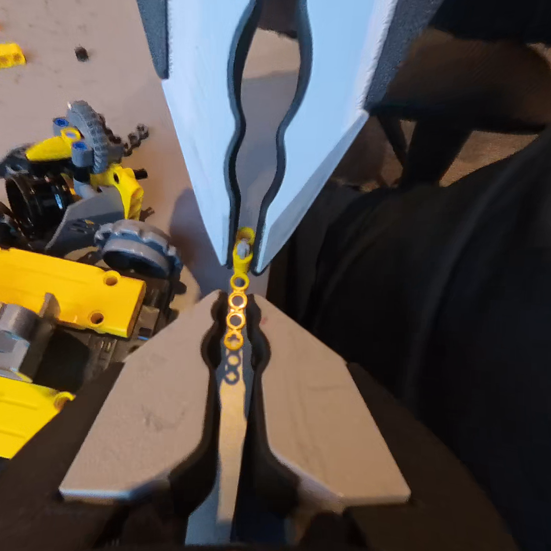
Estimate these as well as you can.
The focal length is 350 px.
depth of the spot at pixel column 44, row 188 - 6.2 inches
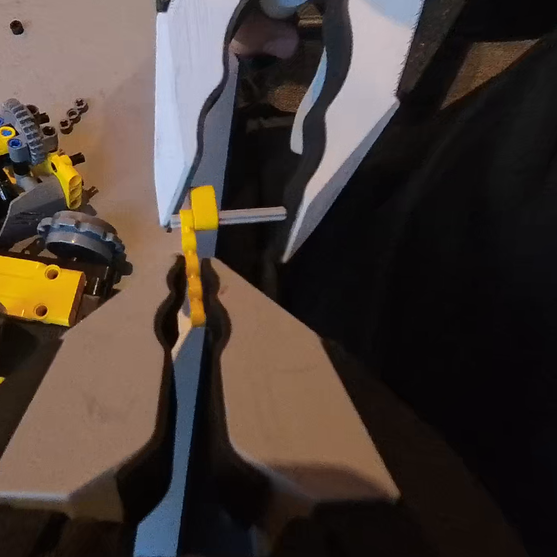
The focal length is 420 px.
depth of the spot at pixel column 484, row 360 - 6.2 inches
